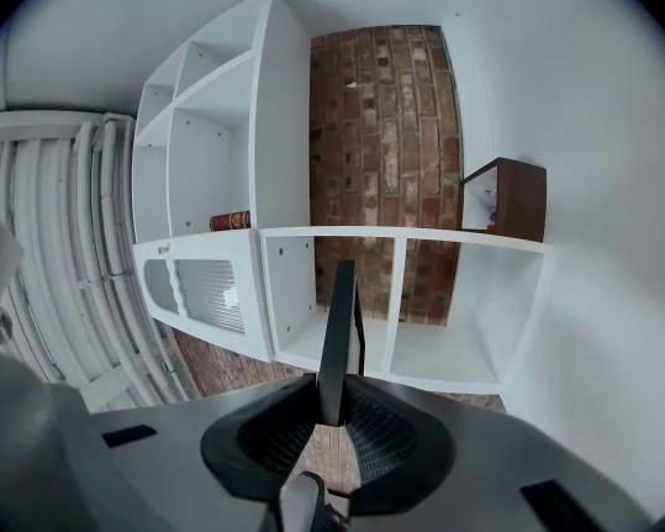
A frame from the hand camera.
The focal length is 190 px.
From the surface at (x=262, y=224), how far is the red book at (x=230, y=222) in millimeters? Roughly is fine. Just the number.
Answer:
166
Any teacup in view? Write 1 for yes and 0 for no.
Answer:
0
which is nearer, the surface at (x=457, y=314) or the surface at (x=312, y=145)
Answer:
surface at (x=457, y=314)
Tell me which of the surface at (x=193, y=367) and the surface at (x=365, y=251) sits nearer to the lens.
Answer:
surface at (x=365, y=251)
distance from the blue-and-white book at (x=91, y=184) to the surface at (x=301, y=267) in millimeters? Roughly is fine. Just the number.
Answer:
no blue-and-white book in this image
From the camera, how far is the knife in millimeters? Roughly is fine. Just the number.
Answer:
can't see any knife
